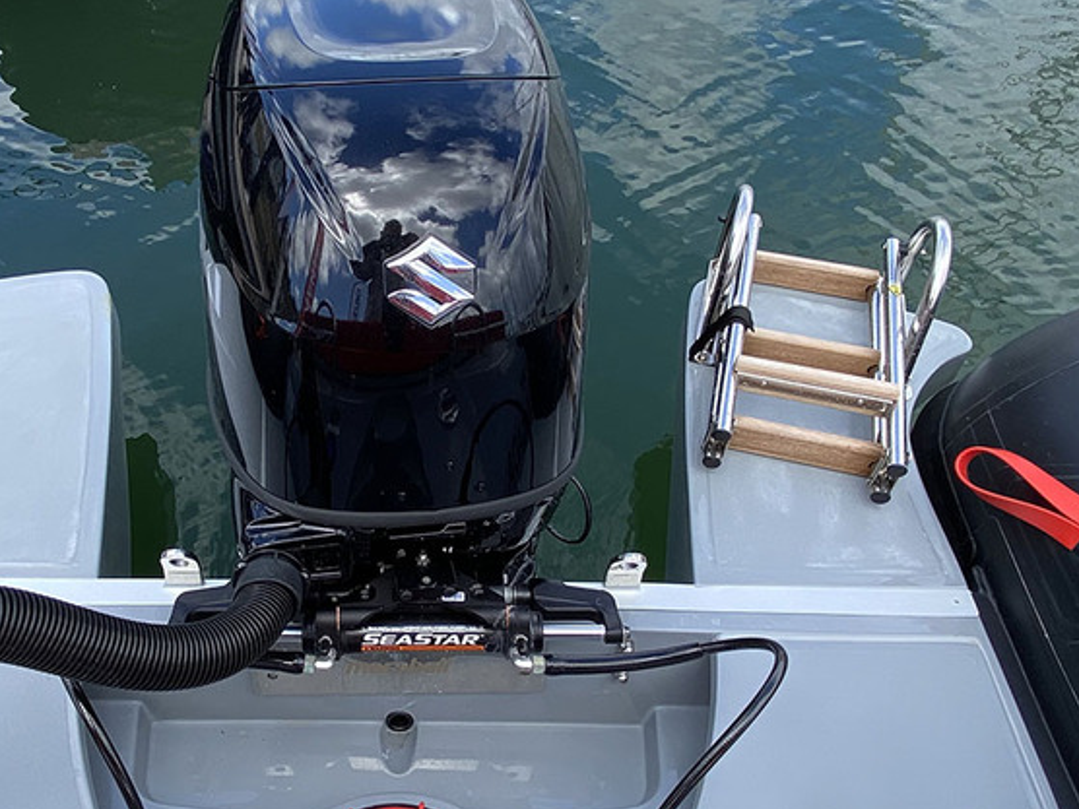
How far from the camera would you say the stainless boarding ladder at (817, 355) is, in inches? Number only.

90.2

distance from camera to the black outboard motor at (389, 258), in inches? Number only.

56.2

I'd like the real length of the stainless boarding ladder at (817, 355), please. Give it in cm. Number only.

53.8

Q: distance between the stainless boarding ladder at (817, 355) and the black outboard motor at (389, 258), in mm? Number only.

1099

